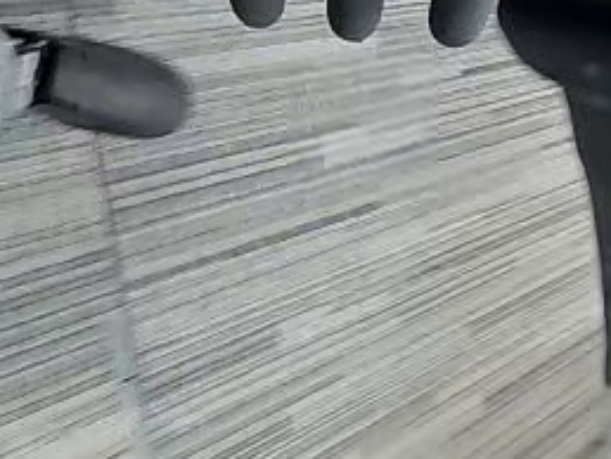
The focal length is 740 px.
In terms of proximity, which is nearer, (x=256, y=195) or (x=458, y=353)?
(x=256, y=195)

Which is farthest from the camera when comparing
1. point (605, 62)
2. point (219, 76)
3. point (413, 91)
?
point (413, 91)

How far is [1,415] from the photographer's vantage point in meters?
0.640

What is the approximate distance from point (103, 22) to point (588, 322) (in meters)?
0.905

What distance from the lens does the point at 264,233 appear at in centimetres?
78.5

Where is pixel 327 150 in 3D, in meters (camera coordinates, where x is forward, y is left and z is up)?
(0.825, -0.025, 0.090)

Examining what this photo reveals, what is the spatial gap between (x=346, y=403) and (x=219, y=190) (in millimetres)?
313

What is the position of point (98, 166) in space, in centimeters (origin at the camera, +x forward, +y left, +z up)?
(66.6, 18.8, 5.7)

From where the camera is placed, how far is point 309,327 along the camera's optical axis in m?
0.836

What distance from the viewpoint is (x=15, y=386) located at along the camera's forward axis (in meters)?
0.644

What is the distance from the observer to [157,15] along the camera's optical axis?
2.236 ft

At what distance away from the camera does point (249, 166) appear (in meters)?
0.762

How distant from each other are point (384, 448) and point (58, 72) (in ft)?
2.085

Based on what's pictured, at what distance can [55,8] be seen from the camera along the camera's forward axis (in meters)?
0.627

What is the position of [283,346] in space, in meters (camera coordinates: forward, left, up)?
(0.815, 0.025, -0.128)

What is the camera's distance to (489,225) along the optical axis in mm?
1019

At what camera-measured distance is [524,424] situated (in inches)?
44.01

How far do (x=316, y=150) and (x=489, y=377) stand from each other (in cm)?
45.5

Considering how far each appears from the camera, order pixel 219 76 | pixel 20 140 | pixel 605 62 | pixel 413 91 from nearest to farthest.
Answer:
pixel 605 62 < pixel 20 140 < pixel 219 76 < pixel 413 91

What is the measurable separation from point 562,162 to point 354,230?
0.427 meters

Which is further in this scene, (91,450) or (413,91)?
(413,91)

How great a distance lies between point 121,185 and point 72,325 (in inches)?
5.27

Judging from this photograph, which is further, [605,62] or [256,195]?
[256,195]
